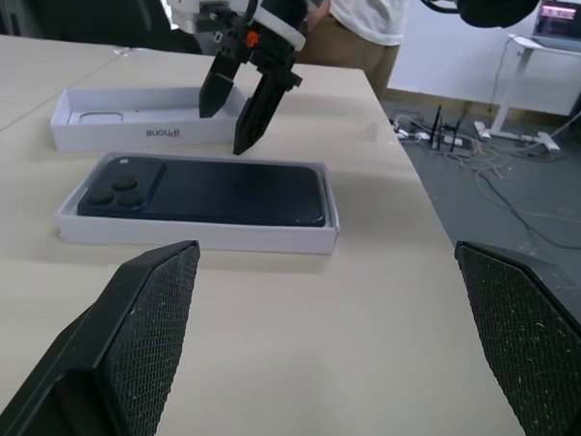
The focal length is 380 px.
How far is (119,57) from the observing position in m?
0.62

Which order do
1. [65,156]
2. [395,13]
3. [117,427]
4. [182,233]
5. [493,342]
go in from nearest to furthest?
[117,427] → [493,342] → [182,233] → [65,156] → [395,13]

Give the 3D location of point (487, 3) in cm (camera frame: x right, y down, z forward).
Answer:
(16.9, -18.5, 32.2)

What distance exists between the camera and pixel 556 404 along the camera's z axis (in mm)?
63

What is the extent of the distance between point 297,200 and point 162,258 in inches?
7.42

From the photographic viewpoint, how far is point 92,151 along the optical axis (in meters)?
0.35

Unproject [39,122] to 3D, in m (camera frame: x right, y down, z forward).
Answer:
(-0.257, -0.098, 0.386)

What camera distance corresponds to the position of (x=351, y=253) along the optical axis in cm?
26.0

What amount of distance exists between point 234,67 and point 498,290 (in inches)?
11.82

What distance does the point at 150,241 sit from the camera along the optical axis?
24.0 cm

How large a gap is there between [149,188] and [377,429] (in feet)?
0.63

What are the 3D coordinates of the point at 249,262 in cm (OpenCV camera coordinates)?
(-2.6, 2.9, 24.4)

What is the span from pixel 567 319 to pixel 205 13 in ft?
1.07

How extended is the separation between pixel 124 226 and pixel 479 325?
0.20 m

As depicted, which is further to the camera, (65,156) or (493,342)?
(65,156)

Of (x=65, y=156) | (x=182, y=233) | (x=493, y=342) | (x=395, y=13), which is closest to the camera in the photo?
(x=493, y=342)

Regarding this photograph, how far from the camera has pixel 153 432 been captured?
0.07 meters

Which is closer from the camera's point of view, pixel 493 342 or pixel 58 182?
pixel 493 342

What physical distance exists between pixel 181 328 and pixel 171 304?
0.40 inches

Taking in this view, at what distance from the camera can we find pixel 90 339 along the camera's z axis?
0.06 m

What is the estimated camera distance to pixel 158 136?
35.5 cm

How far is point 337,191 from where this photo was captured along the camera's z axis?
1.074ft
